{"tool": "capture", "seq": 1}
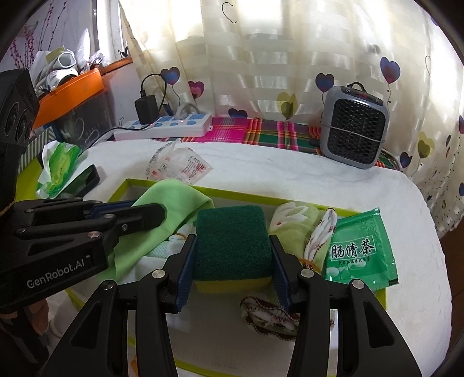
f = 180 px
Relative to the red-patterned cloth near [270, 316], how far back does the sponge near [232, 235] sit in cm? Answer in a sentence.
Measured from the camera, the sponge near [232, 235] sits behind the red-patterned cloth near [270, 316] by 2.7 centimeters.

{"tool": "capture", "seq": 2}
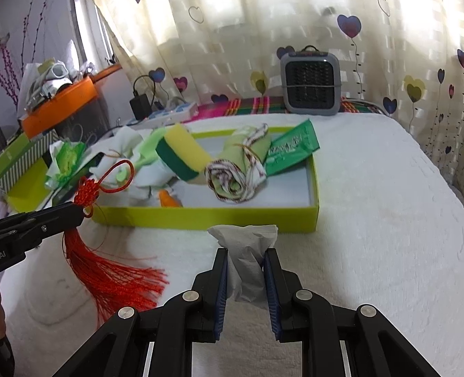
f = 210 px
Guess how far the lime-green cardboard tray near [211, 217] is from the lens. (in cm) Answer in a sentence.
The lime-green cardboard tray near [211, 217] lies at roughly 18.3 centimeters from the camera.

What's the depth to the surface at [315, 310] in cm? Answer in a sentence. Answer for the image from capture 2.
Seen from the camera, the surface at [315, 310] lies at a depth of 6.3 centimeters.

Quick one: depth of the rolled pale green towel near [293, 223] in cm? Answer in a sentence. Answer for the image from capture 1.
The camera sees the rolled pale green towel near [293, 223] at a depth of 13.2 centimeters.

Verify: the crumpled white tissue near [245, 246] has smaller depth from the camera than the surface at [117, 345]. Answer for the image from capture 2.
No.

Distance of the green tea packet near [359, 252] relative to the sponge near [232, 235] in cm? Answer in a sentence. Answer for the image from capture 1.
Going straight from the sponge near [232, 235] to the green tea packet near [359, 252] covers 11.5 centimeters.

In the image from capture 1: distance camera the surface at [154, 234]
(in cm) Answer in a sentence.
Looking through the camera, the surface at [154, 234] is about 12.2 centimeters away.

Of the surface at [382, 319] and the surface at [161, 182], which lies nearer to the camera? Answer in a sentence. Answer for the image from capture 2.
Of the surface at [161, 182] and the surface at [382, 319], the one nearer the lens is the surface at [382, 319].

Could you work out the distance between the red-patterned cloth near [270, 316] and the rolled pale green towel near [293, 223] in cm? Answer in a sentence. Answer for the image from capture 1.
The vector from the red-patterned cloth near [270, 316] to the rolled pale green towel near [293, 223] has a length of 7.3 centimeters.

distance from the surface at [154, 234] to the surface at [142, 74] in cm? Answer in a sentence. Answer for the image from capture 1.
In the real scene, the surface at [154, 234] and the surface at [142, 74] are separated by 43.2 centimeters, point to point.

